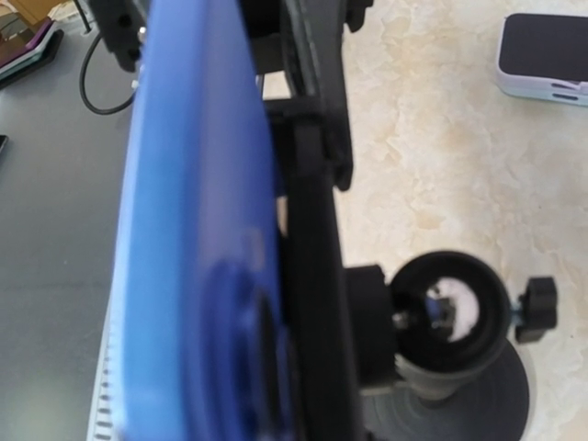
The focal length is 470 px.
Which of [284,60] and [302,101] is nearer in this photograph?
[302,101]

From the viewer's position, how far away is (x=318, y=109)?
10.9cm

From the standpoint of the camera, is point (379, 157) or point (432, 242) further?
point (379, 157)

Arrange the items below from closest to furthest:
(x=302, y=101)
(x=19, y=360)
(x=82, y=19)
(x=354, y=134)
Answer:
(x=302, y=101), (x=354, y=134), (x=19, y=360), (x=82, y=19)

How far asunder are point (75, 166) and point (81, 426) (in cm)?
28.4

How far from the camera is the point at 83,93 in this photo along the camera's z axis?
0.51 metres

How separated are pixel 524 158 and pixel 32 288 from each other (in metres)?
0.47

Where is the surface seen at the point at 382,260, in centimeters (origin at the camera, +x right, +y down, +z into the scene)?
(6.6, 2.8, 32.6)

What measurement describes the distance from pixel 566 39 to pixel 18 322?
0.56 metres

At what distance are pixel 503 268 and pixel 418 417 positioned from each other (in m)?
0.11

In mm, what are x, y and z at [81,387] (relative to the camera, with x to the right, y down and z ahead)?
(-181, 145, 376)

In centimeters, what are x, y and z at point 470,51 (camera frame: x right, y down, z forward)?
(15.4, -14.4, 37.1)

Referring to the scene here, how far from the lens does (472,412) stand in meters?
0.25

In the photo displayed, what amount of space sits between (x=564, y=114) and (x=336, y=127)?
0.29 m

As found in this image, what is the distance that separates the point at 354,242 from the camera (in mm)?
340

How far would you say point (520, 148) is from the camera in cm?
32.0

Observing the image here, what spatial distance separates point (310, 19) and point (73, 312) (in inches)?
15.33

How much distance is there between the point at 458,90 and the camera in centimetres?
36.0

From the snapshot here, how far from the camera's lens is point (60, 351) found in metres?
0.40

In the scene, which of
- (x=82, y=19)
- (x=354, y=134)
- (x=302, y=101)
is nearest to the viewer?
(x=302, y=101)

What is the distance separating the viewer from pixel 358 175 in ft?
1.19

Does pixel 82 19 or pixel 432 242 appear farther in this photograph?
pixel 82 19

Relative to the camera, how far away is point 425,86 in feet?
1.23
